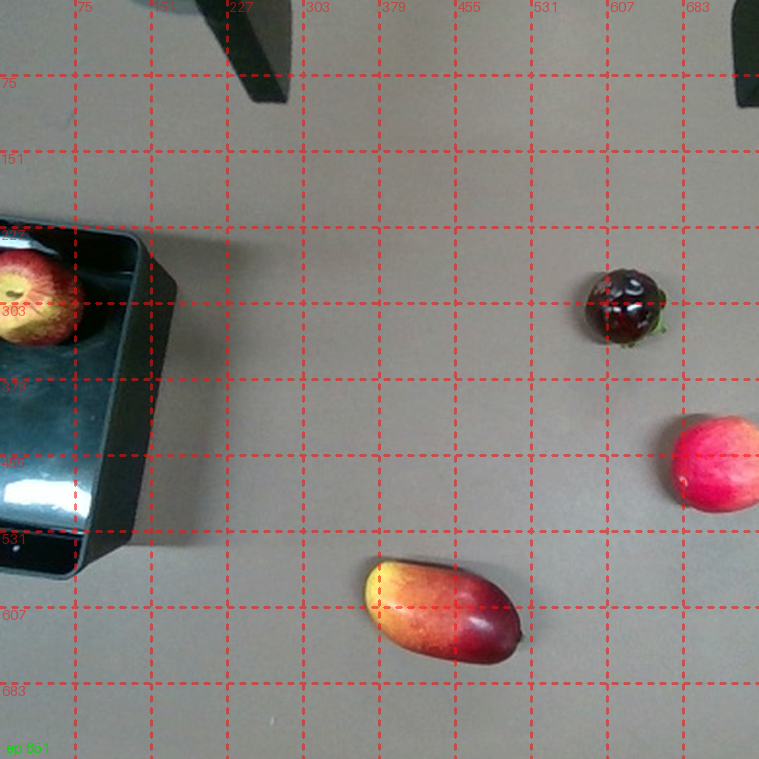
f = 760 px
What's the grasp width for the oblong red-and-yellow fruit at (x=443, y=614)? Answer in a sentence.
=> The span of the oblong red-and-yellow fruit at (x=443, y=614) from edge to edge is 6.6 cm.
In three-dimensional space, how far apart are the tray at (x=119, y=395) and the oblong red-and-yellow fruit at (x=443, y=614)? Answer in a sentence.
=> The actual distance between the tray at (x=119, y=395) and the oblong red-and-yellow fruit at (x=443, y=614) is close to 27.9 cm.
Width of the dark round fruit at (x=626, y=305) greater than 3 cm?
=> Yes
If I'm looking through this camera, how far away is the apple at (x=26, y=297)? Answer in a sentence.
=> The apple at (x=26, y=297) is at a depth of 55.7 cm.
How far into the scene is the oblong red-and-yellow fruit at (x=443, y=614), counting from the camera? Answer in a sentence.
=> The depth of the oblong red-and-yellow fruit at (x=443, y=614) is 54.7 cm.
